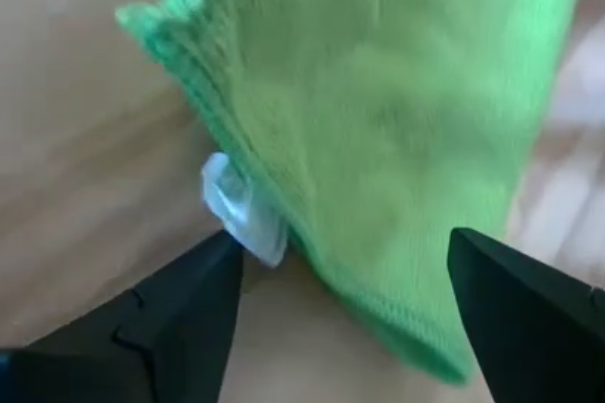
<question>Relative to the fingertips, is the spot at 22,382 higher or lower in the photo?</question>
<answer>Lower</answer>
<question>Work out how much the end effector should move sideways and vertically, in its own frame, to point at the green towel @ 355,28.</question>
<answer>Right 0.1 inches / up 1.8 inches</answer>
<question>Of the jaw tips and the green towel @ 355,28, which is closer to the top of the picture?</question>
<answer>The green towel @ 355,28</answer>
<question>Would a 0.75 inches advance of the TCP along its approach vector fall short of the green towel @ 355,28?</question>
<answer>Yes</answer>
